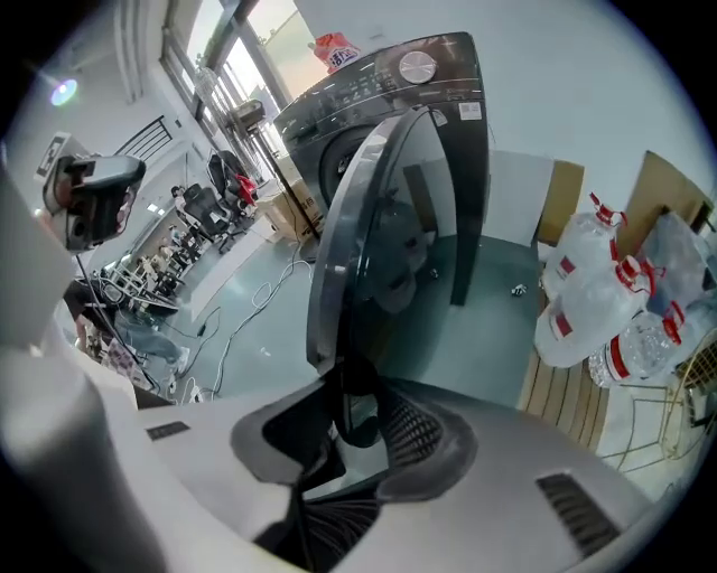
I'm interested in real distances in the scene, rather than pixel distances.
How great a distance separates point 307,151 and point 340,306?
0.577 m

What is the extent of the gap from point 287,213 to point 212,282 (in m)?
1.622

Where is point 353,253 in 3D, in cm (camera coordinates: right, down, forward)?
(-0.2, -1.9, 8.4)

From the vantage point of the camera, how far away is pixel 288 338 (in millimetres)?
922

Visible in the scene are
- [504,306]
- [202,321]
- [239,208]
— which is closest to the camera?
[504,306]

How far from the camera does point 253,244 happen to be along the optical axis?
2.021 meters

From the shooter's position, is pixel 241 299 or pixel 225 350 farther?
pixel 241 299

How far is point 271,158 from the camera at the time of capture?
0.810 m

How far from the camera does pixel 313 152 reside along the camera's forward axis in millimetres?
422

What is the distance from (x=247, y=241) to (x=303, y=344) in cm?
218.4

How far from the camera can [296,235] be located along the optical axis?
1455mm

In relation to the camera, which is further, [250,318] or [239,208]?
[239,208]

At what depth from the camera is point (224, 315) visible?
1.324 meters

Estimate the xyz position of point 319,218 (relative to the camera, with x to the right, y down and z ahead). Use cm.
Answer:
(-36.9, -71.4, 155.2)

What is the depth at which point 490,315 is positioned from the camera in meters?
0.594

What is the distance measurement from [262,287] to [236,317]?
337 mm

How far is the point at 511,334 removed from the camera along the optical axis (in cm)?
52.1
